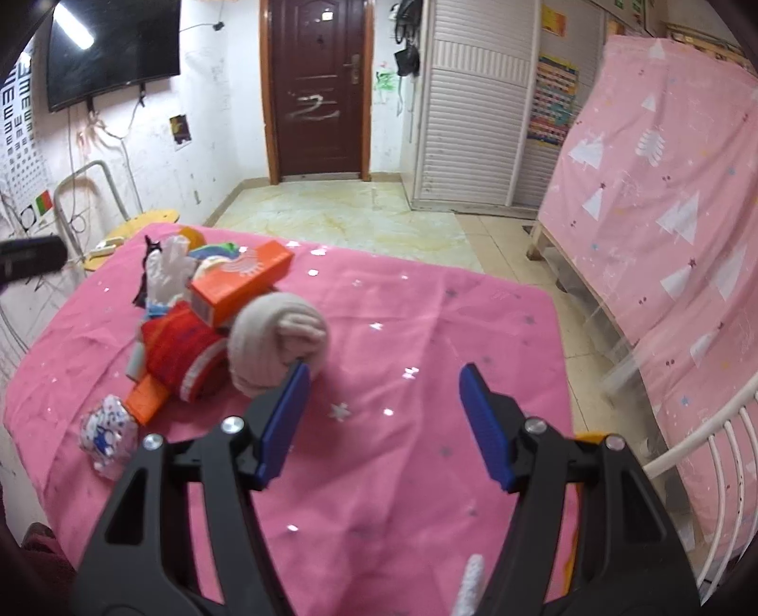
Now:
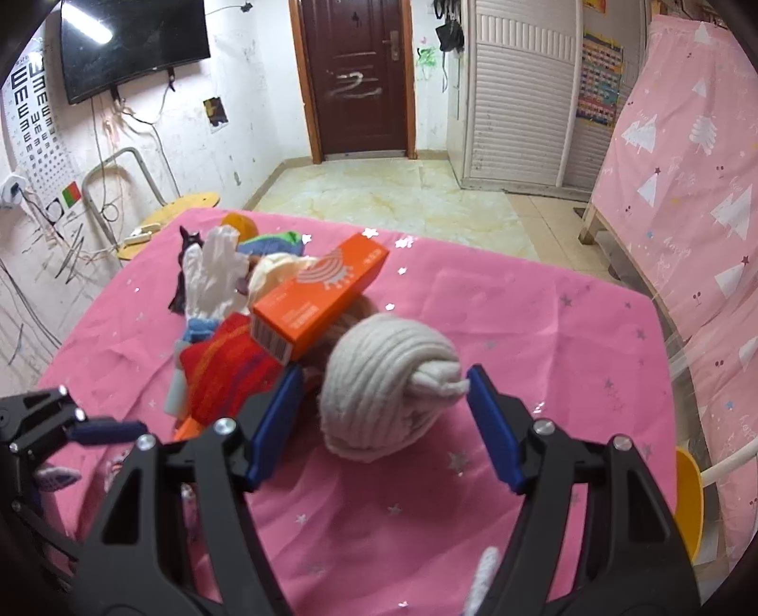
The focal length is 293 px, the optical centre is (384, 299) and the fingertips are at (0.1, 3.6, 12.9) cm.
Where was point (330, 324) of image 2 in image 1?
[244, 302]
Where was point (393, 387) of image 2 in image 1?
[266, 329]
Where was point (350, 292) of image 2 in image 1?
[260, 280]
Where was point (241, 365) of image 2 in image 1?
[183, 332]
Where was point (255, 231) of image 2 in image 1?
[203, 241]
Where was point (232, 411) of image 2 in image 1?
[175, 364]
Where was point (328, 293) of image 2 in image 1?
[241, 278]
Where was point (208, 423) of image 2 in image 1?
[157, 373]
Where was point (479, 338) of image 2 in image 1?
[367, 321]
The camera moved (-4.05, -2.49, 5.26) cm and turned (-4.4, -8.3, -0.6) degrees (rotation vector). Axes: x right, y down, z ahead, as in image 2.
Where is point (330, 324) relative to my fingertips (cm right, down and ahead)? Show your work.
In image 1: (244, 302)
Lens distortion: small
With the camera's turn undone = (244, 302) rotated by (4.4, 8.3, 0.6) degrees = (293, 279)
Parallax in y = 279 - 324 = -45 px
Pixels from centre = 279 - 299 = -20 px
Depth = (focal length * move down - pixels from centre * move ahead) / parallax = (293 * (-2.49) - (-20) * 5.26) / (-45) = (-729.57 - (-105.2)) / (-45) = -624.37 / (-45) = 13.9 cm
Right of the camera = (x - centre x) * depth / focal length = (330 - 384) * 13.9 / 293 = -2.6 cm
Down from the camera = (y - centre y) * depth / focal length = (324 - 299) * 13.9 / 293 = 1.2 cm
From the fingertips = (right, down, depth) - fingertips = (-2.6, 1.2, 13.9) - (0.1, 3.6, 12.9) = (-2.7, -2.4, 1.0) cm
Would the fingertips close on that exact spot? no
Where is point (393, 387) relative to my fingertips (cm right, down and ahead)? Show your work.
In image 1: (266, 329)
Lens distortion: small
With the camera's turn undone = (266, 329) rotated by (4.4, 8.3, 0.6) degrees = (313, 305)
Parallax in y = 305 - 387 = -82 px
Pixels from centre = 305 - 299 = 6 px
Depth = (focal length * move down - pixels from centre * move ahead) / parallax = (293 * (-2.49) - 6 * 5.26) / (-82) = (-729.57 - 31.56) / (-82) = -761.13 / (-82) = 9.3 cm
Right of the camera = (x - centre x) * depth / focal length = (393 - 384) * 9.3 / 293 = 0.3 cm
Down from the camera = (y - centre y) * depth / focal length = (387 - 299) * 9.3 / 293 = 2.8 cm
From the fingertips = (right, down, depth) - fingertips = (0.3, 2.8, 9.3) - (0.1, 3.6, 12.9) = (0.2, -0.8, -3.6) cm
Would the fingertips close on that exact spot? maybe
